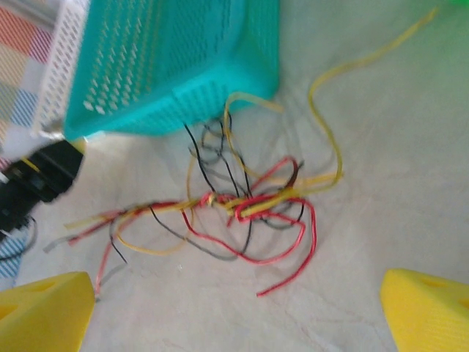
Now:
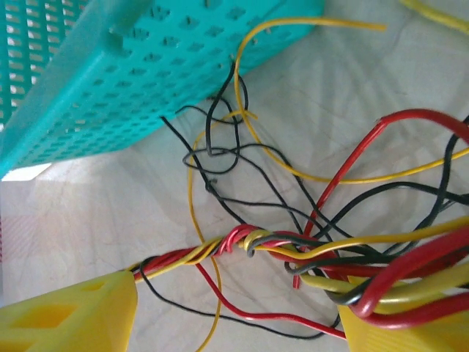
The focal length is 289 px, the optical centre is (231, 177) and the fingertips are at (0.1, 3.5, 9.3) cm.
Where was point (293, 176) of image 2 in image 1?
[244, 172]
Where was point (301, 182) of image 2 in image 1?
[246, 175]
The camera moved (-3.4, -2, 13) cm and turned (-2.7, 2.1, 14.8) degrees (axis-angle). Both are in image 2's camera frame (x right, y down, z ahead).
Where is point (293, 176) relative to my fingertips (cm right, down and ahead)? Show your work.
Same point in image 1: (244, 172)
Lens distortion: small
Corrected for the turn = (244, 172) rotated by (2.7, -2.1, -14.8) degrees = (230, 157)
Disparity in x = 230 - 293 = -63 px
Pixels from centre = 230 - 231 = -1 px
Depth = (focal length · move right - pixels from centre · move ahead) / disparity = (289 · (-3.4) - (-1) · 13) / (-63) = (-982.6 - (-13)) / (-63) = -969.6 / (-63) = 15.4 cm
Right of the camera = (x - centre x) · depth / focal length = (293 - 231) · 15.4 / 289 = 3.3 cm
Down from the camera = (y - centre y) · depth / focal length = (176 - 177) · 15.4 / 289 = -0.1 cm
Offset = (right, down, depth) - fingertips = (3.3, -0.1, 15.4) - (0.1, 3.5, 9.3) = (3.2, -3.6, 6.1) cm
Is that point where the fingertips would close? no
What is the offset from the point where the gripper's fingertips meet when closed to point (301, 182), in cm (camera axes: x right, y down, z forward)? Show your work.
Same point in image 1: (246, 175)
Lens distortion: small
Corrected for the turn = (246, 175) rotated by (2.7, -2.1, -14.8) degrees = (233, 159)
Disparity in x = 233 - 301 = -68 px
Pixels from centre = 233 - 231 = 2 px
Depth = (focal length · move right - pixels from centre · move ahead) / disparity = (289 · (-3.4) - 2 · 13) / (-68) = (-982.6 - 26) / (-68) = -1008.6 / (-68) = 14.8 cm
Right of the camera = (x - centre x) · depth / focal length = (301 - 231) · 14.8 / 289 = 3.6 cm
Down from the camera = (y - centre y) · depth / focal length = (182 - 177) · 14.8 / 289 = 0.3 cm
Offset = (right, down, depth) - fingertips = (3.6, 0.3, 14.8) - (0.1, 3.5, 9.3) = (3.5, -3.2, 5.5) cm
Is that point where the fingertips would close? no
